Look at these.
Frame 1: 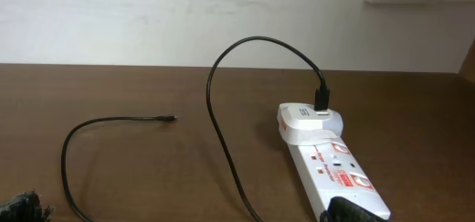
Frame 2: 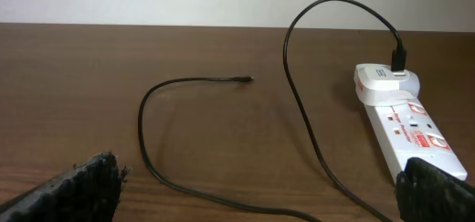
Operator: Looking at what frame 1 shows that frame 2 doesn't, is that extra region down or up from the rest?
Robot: Up
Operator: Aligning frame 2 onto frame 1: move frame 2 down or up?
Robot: Down
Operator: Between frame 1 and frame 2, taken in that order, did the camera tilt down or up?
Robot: Down
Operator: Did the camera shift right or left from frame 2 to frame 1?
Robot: Right
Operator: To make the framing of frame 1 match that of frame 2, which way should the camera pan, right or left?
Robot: Left
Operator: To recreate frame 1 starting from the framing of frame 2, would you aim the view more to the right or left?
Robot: Right
